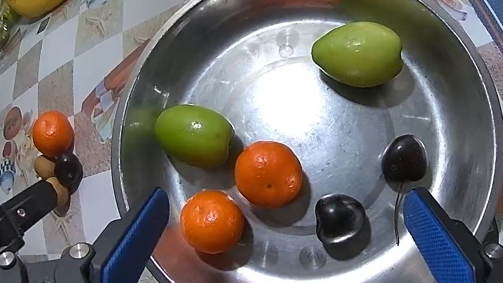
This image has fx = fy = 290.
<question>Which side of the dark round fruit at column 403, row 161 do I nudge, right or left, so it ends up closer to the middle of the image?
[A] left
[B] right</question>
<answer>[B]</answer>
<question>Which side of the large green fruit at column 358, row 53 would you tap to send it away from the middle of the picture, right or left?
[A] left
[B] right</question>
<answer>[A]</answer>
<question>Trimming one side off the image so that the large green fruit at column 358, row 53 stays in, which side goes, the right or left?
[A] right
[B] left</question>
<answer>[B]</answer>
